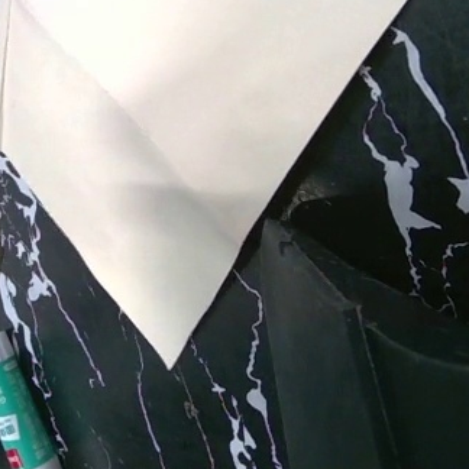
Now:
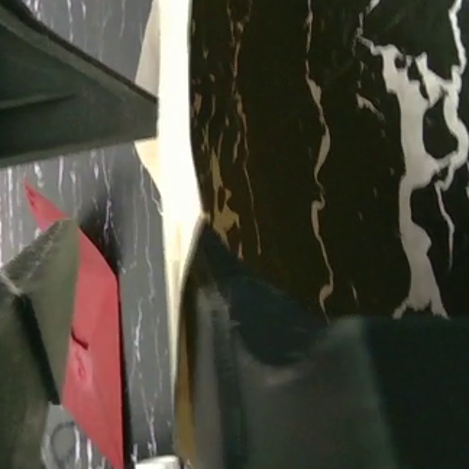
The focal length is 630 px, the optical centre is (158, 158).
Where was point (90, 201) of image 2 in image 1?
out of view
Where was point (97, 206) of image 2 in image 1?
out of view
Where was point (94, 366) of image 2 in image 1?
out of view
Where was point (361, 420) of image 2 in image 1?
on the gripper
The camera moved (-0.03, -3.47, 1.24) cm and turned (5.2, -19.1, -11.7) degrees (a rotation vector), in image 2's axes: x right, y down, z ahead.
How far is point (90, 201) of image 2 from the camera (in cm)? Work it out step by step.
In image 1: out of view, so can't triangulate
Depth by eye ≈ 40.0 cm
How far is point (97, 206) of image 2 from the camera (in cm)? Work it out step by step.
In image 1: out of view, so can't triangulate
Depth by eye ≈ 38.6 cm
